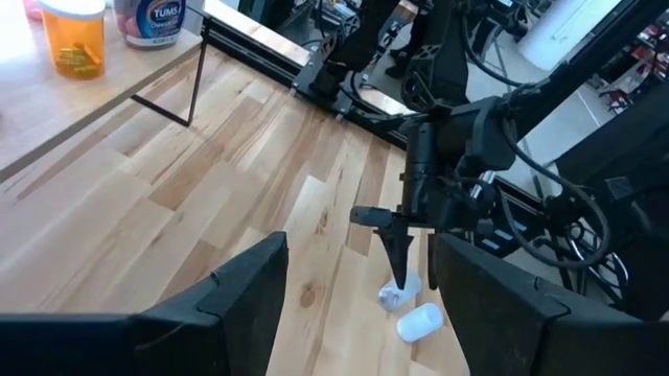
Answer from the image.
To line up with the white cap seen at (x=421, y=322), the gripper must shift right.
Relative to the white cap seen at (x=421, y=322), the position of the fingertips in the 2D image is higher.
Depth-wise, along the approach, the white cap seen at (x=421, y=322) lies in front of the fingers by 0.241m.
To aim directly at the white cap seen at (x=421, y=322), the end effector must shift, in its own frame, down.
